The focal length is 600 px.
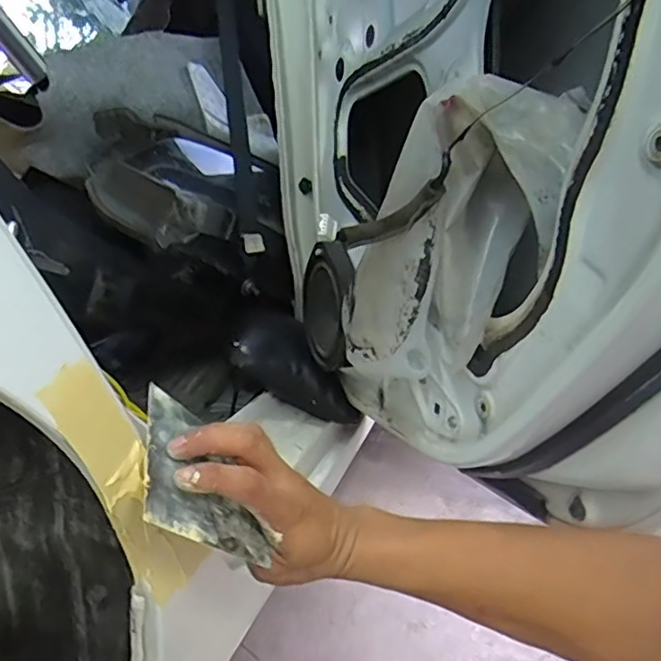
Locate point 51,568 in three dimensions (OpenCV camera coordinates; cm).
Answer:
(-22.7, 19.4, 47.7)

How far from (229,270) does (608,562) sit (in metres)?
0.789

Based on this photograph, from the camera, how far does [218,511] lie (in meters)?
0.374

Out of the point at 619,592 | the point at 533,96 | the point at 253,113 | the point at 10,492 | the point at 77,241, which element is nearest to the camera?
the point at 619,592

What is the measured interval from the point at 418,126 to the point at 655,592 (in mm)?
404

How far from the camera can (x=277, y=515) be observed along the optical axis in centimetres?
38.2

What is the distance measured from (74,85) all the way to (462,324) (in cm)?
78.2

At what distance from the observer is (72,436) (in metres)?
0.293

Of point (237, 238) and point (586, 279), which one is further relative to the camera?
point (237, 238)

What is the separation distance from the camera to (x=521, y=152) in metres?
0.511

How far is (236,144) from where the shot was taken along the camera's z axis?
3.517ft

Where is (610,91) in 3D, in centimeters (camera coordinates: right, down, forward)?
(17.2, -14.7, 37.9)

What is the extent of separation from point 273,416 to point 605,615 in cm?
61.6

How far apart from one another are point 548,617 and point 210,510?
22.7cm

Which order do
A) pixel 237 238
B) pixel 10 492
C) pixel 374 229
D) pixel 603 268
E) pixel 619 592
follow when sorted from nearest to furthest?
pixel 619 592, pixel 603 268, pixel 10 492, pixel 374 229, pixel 237 238

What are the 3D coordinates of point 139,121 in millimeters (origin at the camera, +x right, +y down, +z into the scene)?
(-312, -341, 984)

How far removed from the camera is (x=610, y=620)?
0.367m

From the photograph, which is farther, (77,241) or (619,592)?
(77,241)

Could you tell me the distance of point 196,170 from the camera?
40.75 inches

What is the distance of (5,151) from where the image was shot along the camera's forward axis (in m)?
1.008

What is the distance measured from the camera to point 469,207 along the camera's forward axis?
590 millimetres

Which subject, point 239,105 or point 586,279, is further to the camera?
point 239,105

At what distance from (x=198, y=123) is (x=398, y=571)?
3.083 feet
